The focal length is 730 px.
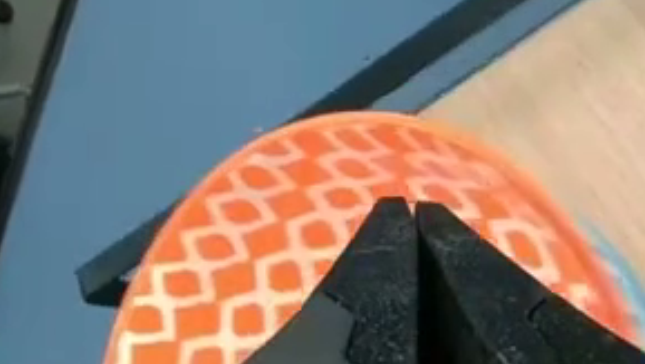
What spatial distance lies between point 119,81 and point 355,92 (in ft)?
1.201

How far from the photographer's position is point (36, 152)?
541mm

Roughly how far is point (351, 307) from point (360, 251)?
0.050ft

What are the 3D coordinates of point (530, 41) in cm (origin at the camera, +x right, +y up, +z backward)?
(6.4, 4.3, -21.6)

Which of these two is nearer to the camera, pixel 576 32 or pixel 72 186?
pixel 576 32

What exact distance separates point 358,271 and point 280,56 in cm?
39.0

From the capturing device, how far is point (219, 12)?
500 mm

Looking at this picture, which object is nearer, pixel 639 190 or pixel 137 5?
pixel 639 190

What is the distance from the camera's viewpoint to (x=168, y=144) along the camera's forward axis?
1.583ft

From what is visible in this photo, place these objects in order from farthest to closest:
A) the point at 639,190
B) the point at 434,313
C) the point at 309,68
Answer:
the point at 309,68, the point at 639,190, the point at 434,313

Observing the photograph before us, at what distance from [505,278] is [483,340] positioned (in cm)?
1.4

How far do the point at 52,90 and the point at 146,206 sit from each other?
152mm

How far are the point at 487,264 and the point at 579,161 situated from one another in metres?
0.131

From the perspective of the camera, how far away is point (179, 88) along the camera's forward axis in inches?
19.43

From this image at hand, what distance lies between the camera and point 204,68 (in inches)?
19.27

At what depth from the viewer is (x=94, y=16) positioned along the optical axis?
56.1 centimetres

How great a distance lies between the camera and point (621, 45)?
8.04 inches

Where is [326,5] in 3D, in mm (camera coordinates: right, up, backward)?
(3, 113, -453)

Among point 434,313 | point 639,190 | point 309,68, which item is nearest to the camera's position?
point 434,313

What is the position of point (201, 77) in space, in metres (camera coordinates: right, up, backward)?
(-0.082, 0.072, -0.488)

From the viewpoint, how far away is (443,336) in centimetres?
8.1

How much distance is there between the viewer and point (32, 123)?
0.554 m
